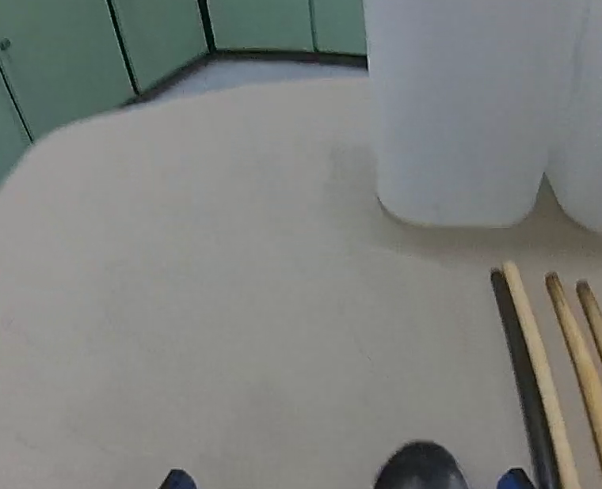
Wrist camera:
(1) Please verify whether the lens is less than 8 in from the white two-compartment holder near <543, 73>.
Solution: yep
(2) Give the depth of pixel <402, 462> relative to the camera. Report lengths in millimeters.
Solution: 107 mm
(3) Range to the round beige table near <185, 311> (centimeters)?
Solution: 16 cm
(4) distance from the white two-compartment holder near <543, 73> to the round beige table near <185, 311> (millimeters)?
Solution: 140 mm
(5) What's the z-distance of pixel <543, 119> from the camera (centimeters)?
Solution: 15 cm
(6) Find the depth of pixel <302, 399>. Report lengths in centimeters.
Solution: 13 cm
